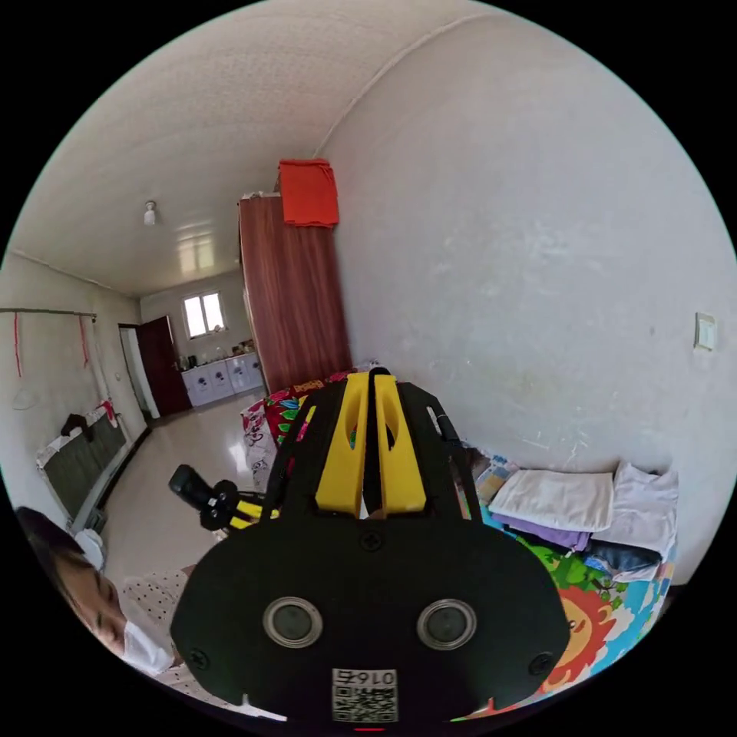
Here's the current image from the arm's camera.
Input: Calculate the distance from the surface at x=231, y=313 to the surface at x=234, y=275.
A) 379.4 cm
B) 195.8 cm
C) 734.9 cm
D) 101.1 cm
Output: D
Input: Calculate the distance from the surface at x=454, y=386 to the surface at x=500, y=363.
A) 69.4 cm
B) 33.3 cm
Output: B
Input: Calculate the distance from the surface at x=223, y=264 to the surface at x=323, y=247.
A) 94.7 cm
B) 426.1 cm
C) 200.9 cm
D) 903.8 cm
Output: B
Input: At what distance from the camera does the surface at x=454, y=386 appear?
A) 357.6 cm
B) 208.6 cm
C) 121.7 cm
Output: C
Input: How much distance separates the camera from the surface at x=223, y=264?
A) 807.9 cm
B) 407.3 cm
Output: B
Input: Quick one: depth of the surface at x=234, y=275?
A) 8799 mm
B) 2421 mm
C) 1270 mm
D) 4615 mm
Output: D
